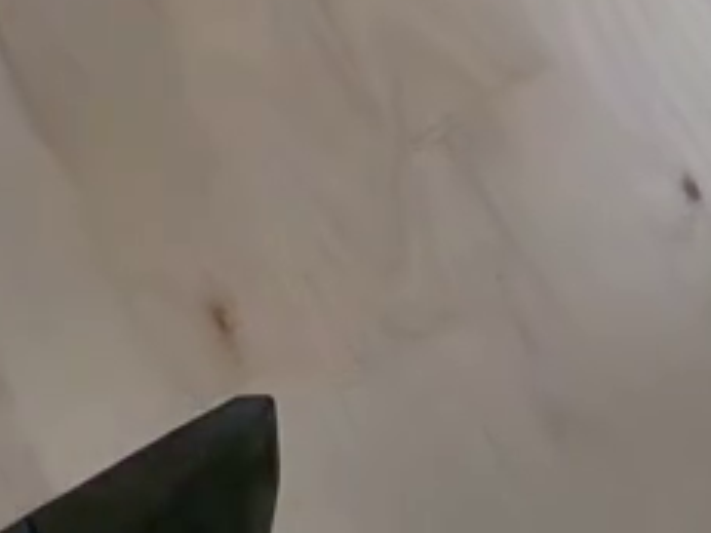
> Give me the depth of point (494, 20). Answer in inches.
10.0
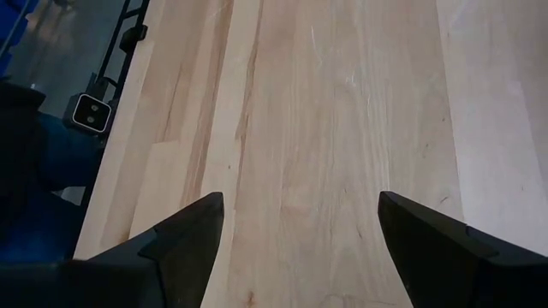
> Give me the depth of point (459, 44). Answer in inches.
9.2
